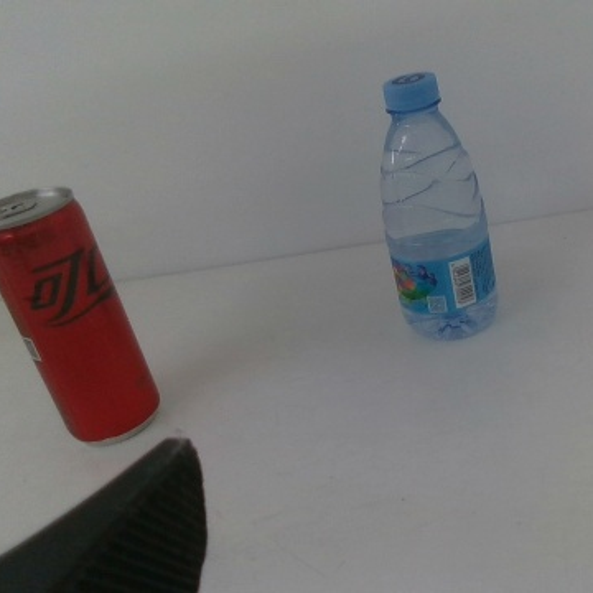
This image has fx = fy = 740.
Query: Tell me whether the jaws would still fall short of the red can once pushed 130 mm along their axis. Yes or no?
Result: yes
Query: how much to nudge the hand left or right for the red can
Tell me briefly.
Result: 185 mm left or so.
